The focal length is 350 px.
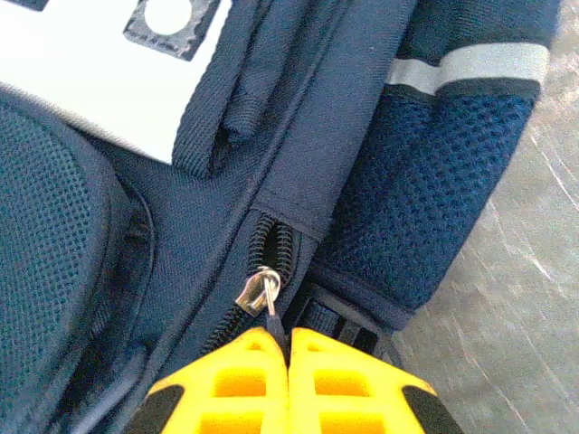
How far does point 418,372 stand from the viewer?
0.425 feet

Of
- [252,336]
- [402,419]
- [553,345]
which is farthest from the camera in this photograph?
[553,345]

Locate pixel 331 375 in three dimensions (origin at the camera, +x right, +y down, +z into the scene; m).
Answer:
(0.008, 0.032, 0.070)

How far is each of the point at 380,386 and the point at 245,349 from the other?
1.18 inches

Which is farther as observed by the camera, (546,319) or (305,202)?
(546,319)

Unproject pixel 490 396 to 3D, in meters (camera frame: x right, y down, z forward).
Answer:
(0.068, 0.063, 0.120)

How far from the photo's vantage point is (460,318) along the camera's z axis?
0.422 feet

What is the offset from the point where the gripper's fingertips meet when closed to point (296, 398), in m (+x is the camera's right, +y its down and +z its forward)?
(0.000, -0.004, -0.034)

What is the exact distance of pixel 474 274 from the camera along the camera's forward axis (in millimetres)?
130

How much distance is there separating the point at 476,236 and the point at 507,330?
34 millimetres

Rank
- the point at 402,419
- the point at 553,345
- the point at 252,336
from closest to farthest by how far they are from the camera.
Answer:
the point at 402,419, the point at 252,336, the point at 553,345

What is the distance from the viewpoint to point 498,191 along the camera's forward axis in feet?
0.438

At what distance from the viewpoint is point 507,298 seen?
0.125 m

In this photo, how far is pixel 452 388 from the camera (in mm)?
125

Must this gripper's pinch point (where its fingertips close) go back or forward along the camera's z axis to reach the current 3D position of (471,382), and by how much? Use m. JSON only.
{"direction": "forward", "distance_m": 0.030}

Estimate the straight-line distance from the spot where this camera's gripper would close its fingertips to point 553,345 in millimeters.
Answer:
91

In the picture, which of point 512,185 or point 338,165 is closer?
point 338,165

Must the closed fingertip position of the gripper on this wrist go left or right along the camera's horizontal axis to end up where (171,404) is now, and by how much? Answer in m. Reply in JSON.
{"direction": "left", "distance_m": 0.020}

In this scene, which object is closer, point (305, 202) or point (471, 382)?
point (305, 202)

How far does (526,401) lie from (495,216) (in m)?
0.064

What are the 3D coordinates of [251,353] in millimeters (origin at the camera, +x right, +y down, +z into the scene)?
(-9, 30, 76)

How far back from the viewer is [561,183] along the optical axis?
127 mm

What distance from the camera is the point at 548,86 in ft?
0.444

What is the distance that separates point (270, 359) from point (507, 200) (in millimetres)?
110

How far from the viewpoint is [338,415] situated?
0.187 ft
